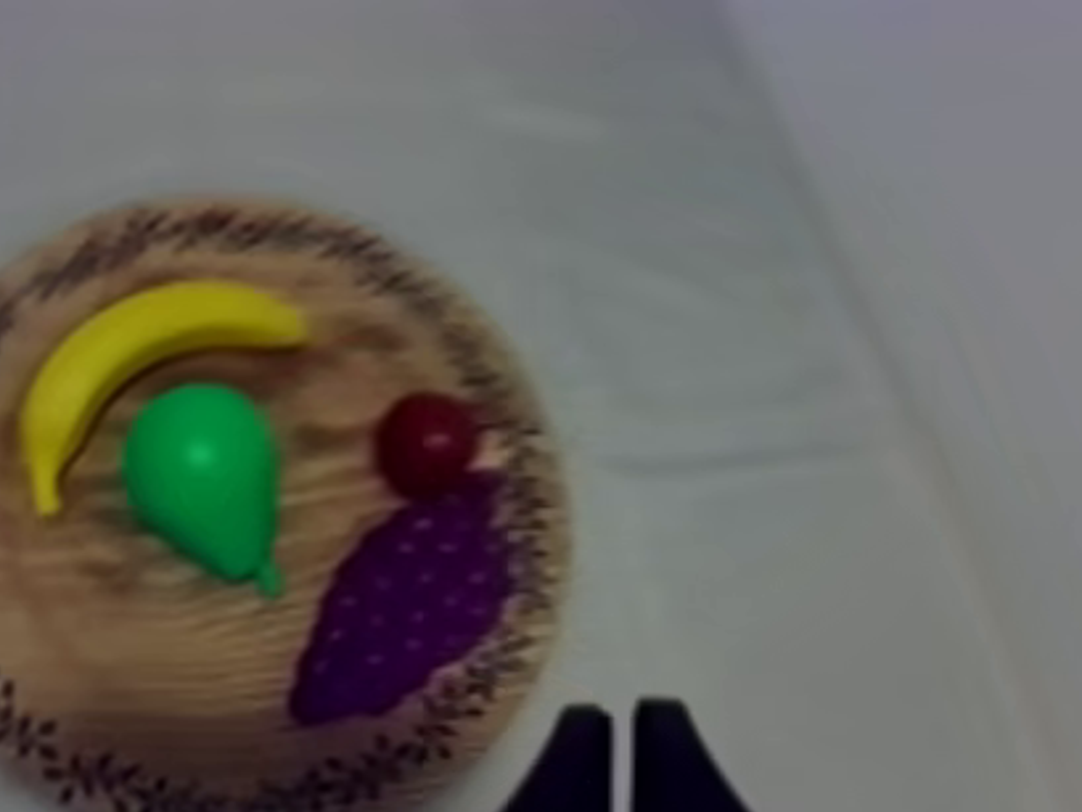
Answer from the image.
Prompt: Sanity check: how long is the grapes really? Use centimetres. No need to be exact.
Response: That's around 12 cm.

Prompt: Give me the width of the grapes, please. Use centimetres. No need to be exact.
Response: That'd be about 6 cm.

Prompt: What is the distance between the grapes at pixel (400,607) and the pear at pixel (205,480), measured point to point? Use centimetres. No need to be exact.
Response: The distance is about 9 cm.

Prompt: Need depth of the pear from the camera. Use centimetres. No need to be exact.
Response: Around 37 cm.

